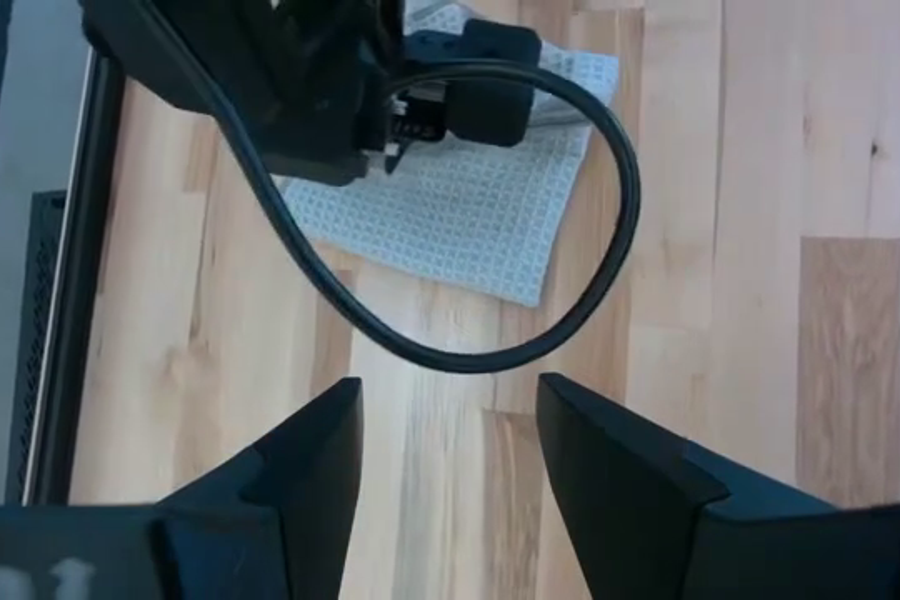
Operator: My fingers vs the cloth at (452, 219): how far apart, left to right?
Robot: Right 2.6 centimetres
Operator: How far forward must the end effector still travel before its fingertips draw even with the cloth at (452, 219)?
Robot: About 25.7 centimetres
